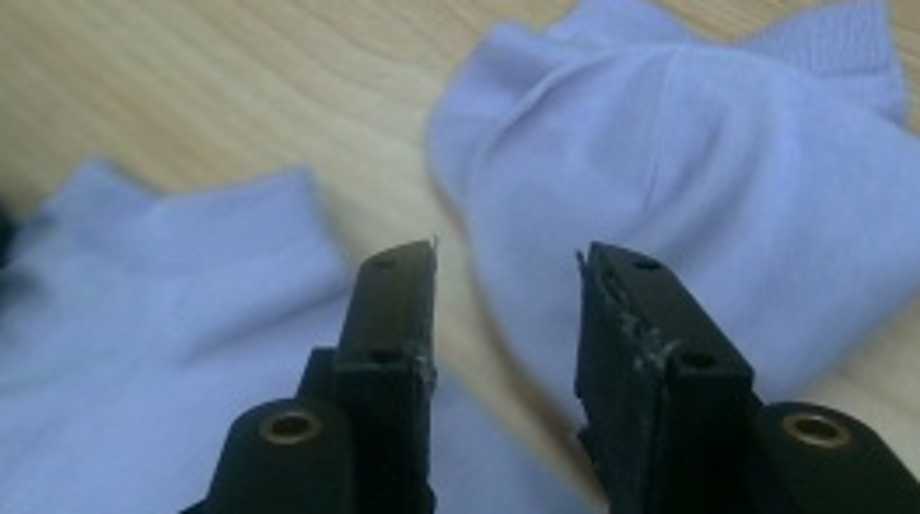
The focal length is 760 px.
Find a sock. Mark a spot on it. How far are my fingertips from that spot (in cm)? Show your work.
Where the fingertips would meet: at (492, 334), depth: about 11.2 cm
Sock: at (631, 134), depth: about 15.3 cm
Forward = object depth - fingertip depth = 15.3 - 11.2 = 4.1 cm
Right of the fingertips: about 3.1 cm
Down from the fingertips: about -3.7 cm
Straight-line distance = sqrt(forward^2 + right^2 + down^2) = sqrt(4.1^2 + 3.1^2 + (-3.7)^2) = 6.3 cm
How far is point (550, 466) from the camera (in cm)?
14.1
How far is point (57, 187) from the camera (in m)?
0.176
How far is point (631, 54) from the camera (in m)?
0.157
